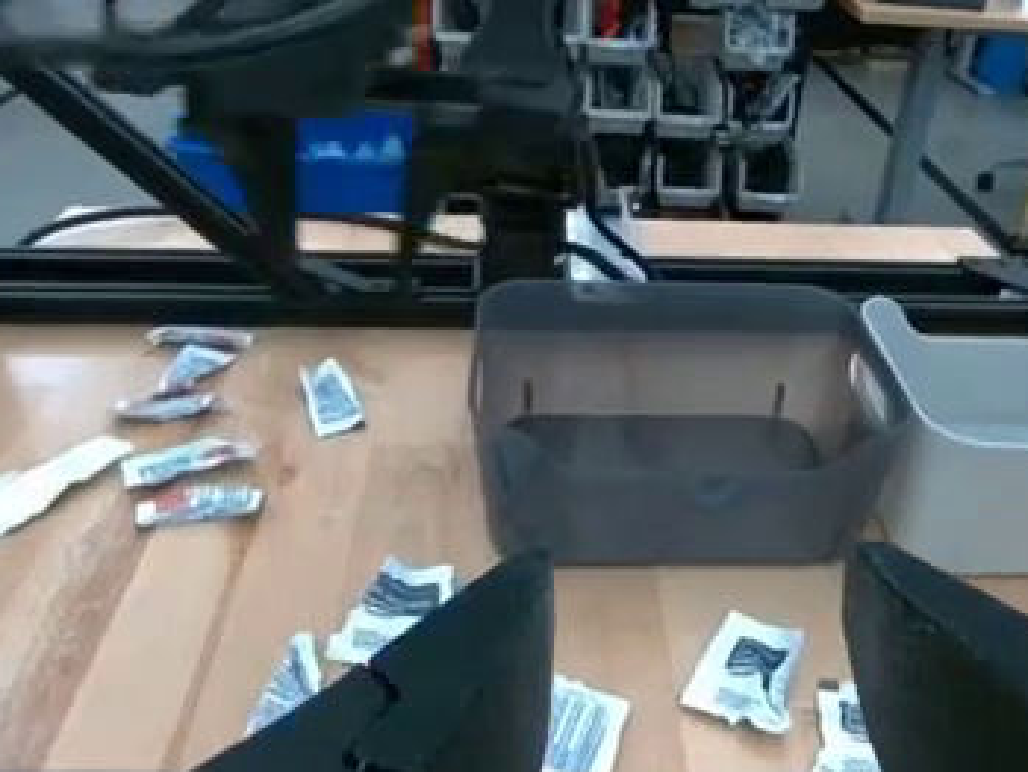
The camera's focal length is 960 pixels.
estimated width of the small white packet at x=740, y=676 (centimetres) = 3.7
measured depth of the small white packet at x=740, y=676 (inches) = 15.3
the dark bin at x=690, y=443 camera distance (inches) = 20.7
